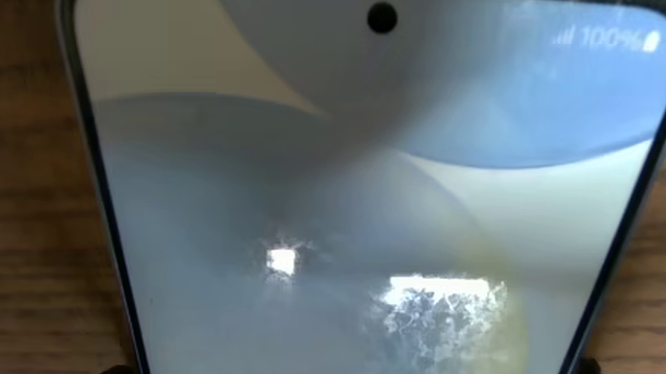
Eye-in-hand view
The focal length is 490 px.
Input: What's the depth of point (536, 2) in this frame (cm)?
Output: about 5.5 centimetres
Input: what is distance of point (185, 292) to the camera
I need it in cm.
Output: about 7.8 centimetres
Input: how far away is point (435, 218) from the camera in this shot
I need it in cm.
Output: about 6.8 centimetres
